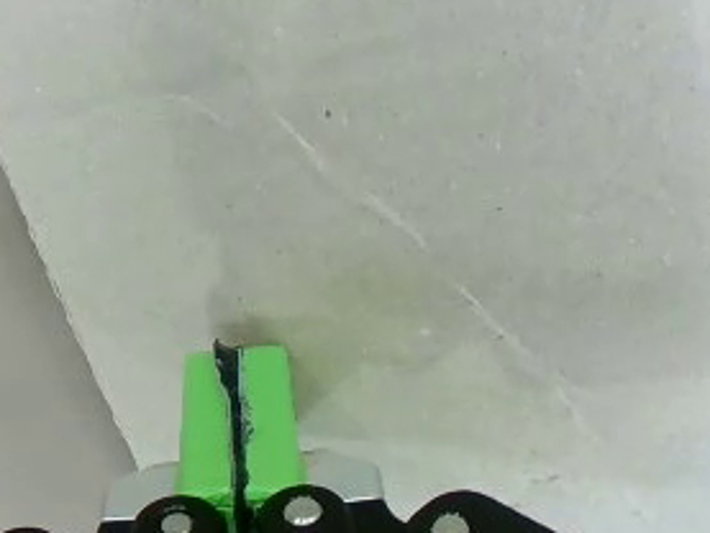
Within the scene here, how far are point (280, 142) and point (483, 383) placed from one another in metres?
0.049

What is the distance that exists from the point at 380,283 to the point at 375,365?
0.052 ft

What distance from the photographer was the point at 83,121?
0.465 ft

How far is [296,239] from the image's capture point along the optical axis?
5.51 inches

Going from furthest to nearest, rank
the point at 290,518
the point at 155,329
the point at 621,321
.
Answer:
the point at 155,329, the point at 621,321, the point at 290,518

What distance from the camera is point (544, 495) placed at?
15.3 cm

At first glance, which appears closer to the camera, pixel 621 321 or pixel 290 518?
pixel 290 518

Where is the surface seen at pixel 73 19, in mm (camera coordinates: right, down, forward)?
(-42, -37, 132)

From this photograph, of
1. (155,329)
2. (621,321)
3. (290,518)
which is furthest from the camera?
(155,329)

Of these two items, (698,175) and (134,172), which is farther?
(134,172)

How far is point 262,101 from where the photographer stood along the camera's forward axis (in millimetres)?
129

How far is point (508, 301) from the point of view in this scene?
0.134 m

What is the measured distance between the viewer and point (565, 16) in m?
0.109

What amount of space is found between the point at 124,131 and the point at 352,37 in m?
0.042

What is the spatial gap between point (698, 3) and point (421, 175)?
44 millimetres

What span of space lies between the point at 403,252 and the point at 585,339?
30 mm

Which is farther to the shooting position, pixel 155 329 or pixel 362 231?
pixel 155 329

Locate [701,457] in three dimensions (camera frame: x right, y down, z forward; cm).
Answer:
(5.6, 3.1, 14.0)

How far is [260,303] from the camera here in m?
0.148

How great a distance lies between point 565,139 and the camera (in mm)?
118

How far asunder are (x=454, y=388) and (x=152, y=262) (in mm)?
54

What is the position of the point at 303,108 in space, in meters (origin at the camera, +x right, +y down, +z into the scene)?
(-0.007, -0.022, 0.128)

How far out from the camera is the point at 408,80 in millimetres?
120
